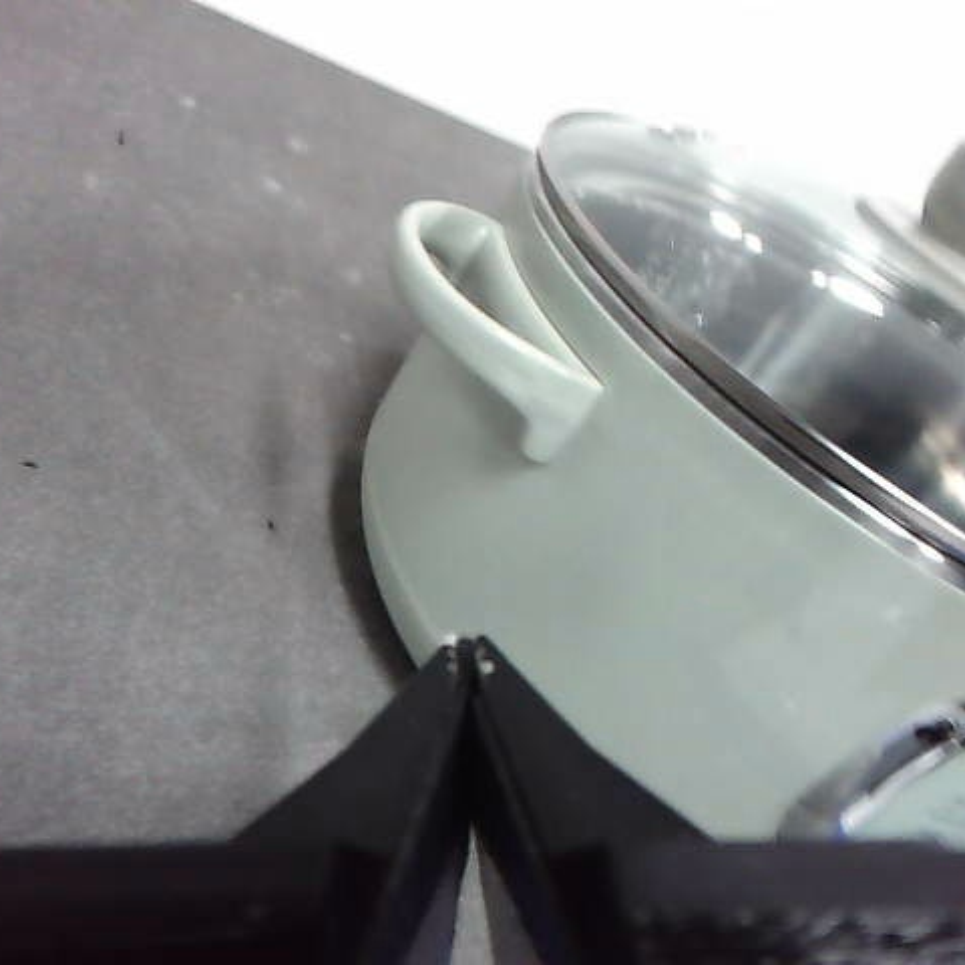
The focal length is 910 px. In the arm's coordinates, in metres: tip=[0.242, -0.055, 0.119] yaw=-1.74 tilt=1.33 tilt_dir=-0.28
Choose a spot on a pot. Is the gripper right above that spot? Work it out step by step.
Pot: at (714, 584)
Spot straight below the gripper: below the image
Error right in the image ≈ 0.060 m
Error up in the image ≈ 0.052 m
Image right, in the arm's axes = (cos(yaw), sin(yaw)) = (cos(-1.74), sin(-1.74)) = (-0.168, -0.986)
Image up, in the arm's axes = (-sin(yaw), cos(yaw)) = (0.986, -0.168)
Move = error right · image right + error up · image up = 0.060 · (-0.168, -0.986) + 0.052 · (0.986, -0.168) = (0.041, -0.068) m
Target = tip + move = (0.242, -0.055) + (0.041, -0.068) = (0.283, -0.123) m
Distance to move = √(0.041² + (-0.068)²) = 0.079 m
Lined up (within 0.02 m)? 0.079 ≥ 0.02, so no
